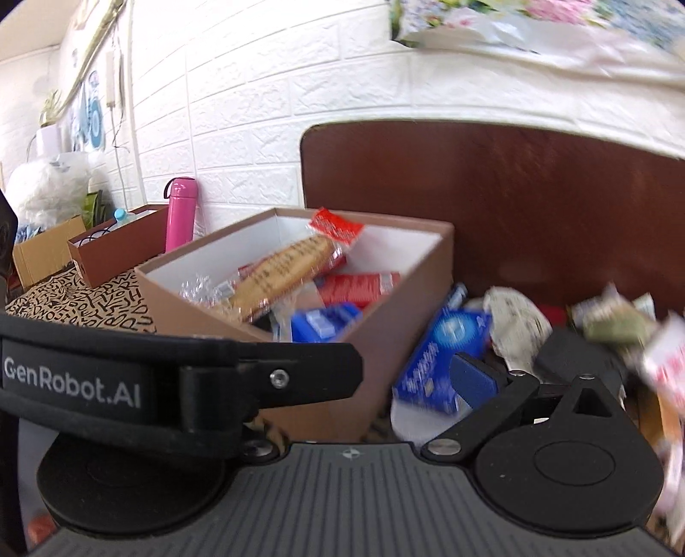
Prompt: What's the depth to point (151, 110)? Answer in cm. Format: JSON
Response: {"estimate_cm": 62.2}

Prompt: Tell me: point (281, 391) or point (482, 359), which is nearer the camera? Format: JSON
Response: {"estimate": "point (281, 391)"}

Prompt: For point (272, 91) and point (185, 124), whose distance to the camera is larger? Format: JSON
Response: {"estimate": "point (185, 124)"}

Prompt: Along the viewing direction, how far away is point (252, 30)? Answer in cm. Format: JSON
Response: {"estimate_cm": 40.0}

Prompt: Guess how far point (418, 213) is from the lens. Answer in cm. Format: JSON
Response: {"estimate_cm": 39.0}

